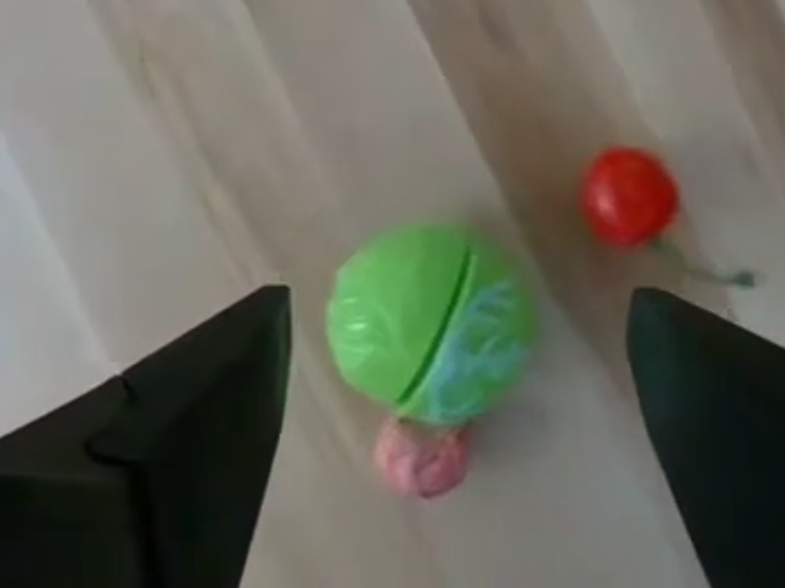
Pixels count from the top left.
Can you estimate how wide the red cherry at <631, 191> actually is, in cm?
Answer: I'd put it at 2.2 cm.
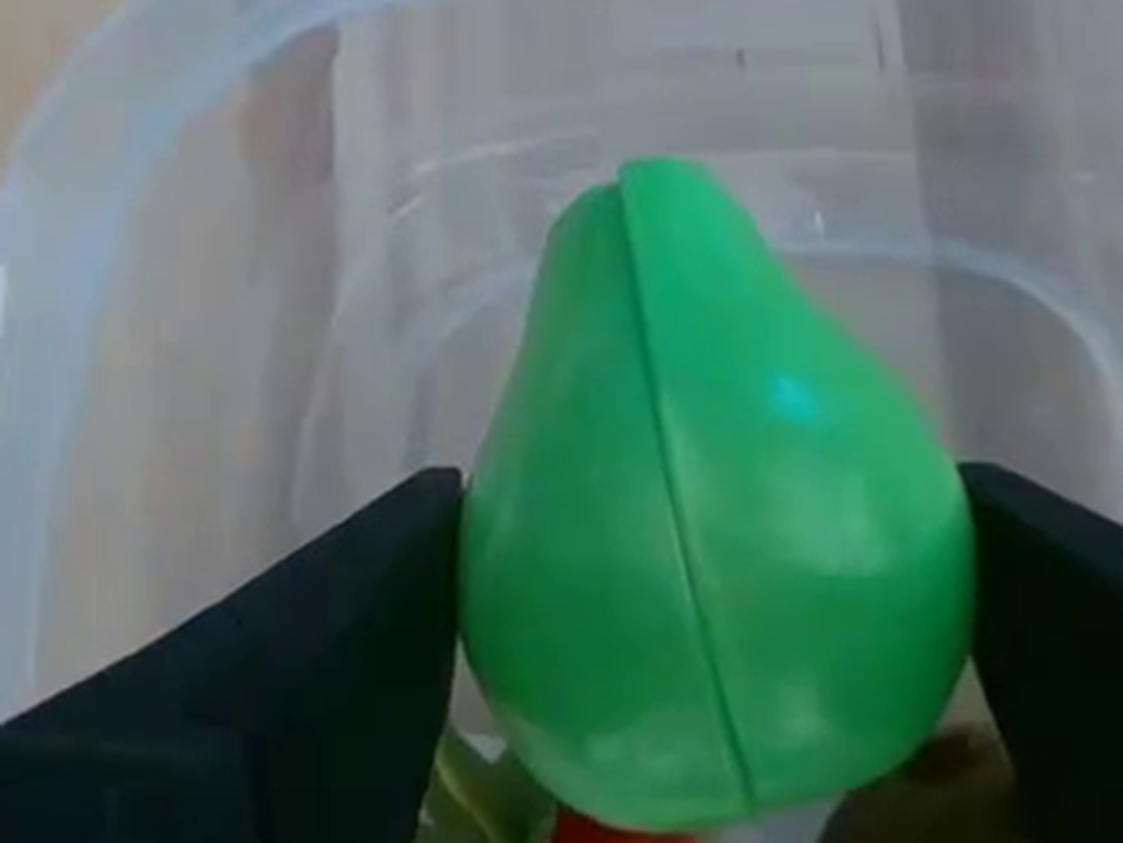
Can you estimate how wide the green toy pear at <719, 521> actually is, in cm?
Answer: I'd put it at 4.4 cm.
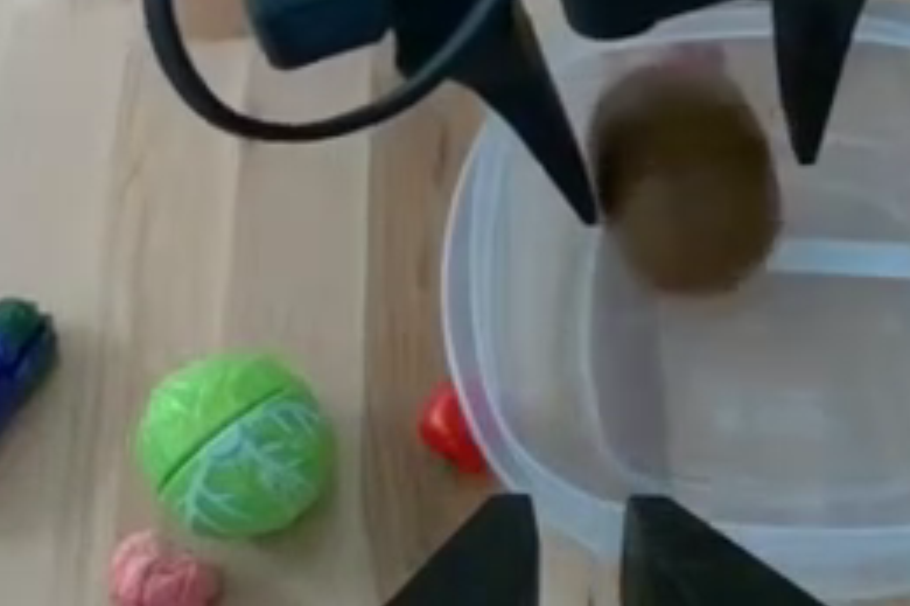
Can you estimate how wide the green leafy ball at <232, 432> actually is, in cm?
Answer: I'd put it at 5.0 cm.
